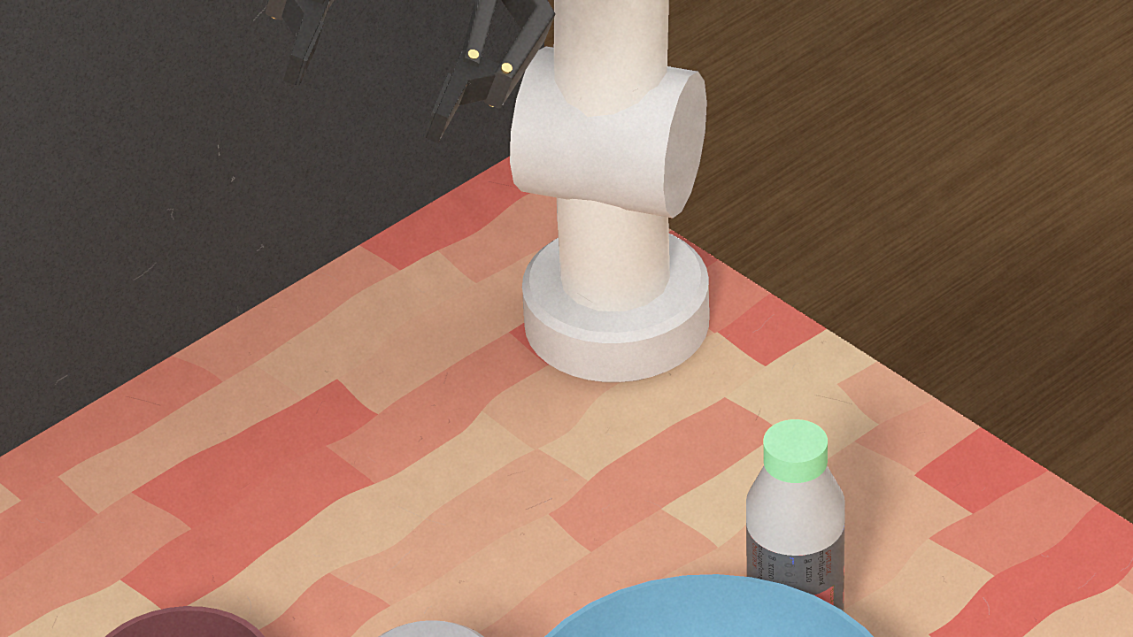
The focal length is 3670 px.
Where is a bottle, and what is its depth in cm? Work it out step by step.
Position in the image: (797, 514)
Edges: (795, 419), (795, 587)
Apparent size = 587 − 419 = 168 px
Actual size ≈ 8.2 cm
Depth = focal length × actual size ÷ apparent size = 3670 × 8.2 ÷ 168 = 179.1 cm
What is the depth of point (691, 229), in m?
3.543
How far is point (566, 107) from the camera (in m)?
1.859
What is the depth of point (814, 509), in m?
1.717
